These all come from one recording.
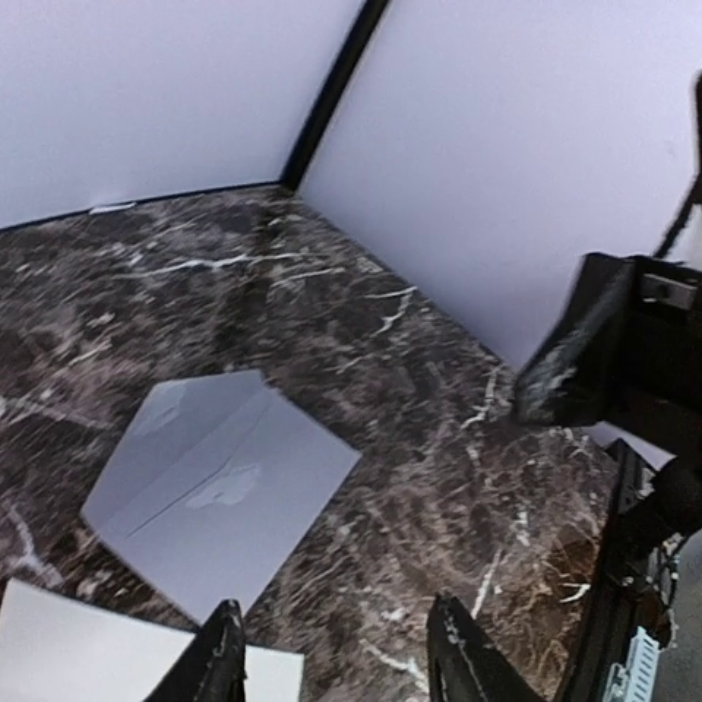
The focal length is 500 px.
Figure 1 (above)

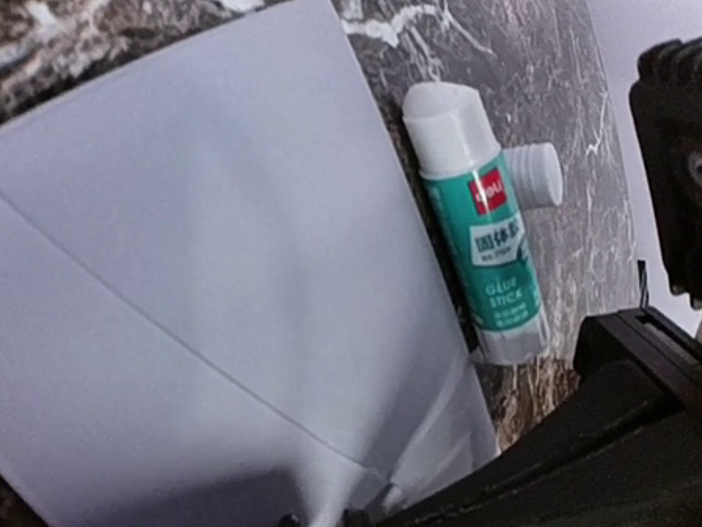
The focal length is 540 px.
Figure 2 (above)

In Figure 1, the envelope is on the left.
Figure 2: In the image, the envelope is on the left.
